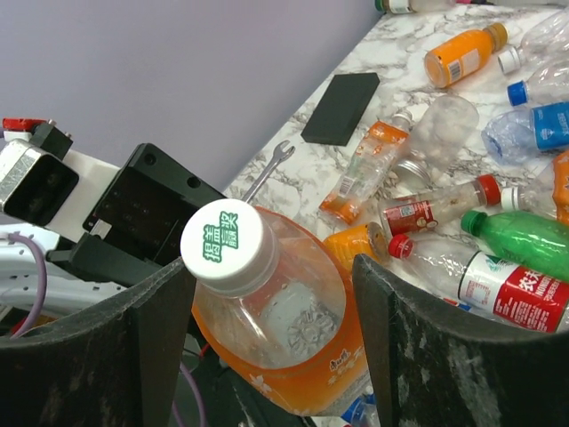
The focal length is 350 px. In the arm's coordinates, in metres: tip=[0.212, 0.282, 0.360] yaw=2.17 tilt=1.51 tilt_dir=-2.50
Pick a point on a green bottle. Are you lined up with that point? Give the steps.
Green bottle: pixel (522, 237)
Where the gripper would land if it went straight down: (273, 261)
Offset right in the picture ≈ 0.128 m
Offset up in the picture ≈ 0.128 m
Picture right, in the arm's axes = (cos(yaw), sin(yaw)) = (cos(2.17), sin(2.17)) = (-0.564, 0.826)
Picture up, in the arm's axes = (-sin(yaw), cos(yaw)) = (-0.826, -0.564)
Move = offset right · picture right + offset up · picture up = 0.128 · (-0.564, 0.826) + 0.128 · (-0.826, -0.564) = (-0.178, 0.034) m
New position = tip + move = (0.212, 0.282) + (-0.178, 0.034) = (0.034, 0.316) m
Length of the move = √((-0.178)² + 0.034²) = 0.181 m
Lined up (within 0.02 m)? 0.181 ≥ 0.02, so no
